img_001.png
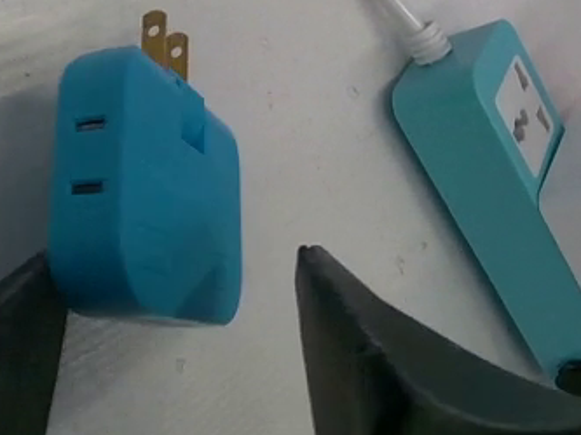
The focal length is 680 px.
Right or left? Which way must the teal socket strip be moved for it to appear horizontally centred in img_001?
left

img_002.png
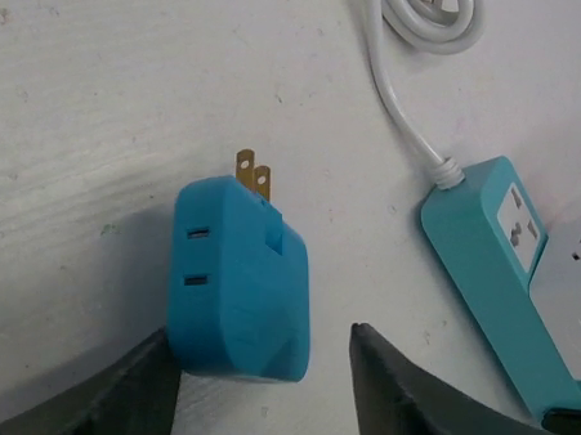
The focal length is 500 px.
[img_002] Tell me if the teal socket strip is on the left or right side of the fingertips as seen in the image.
right

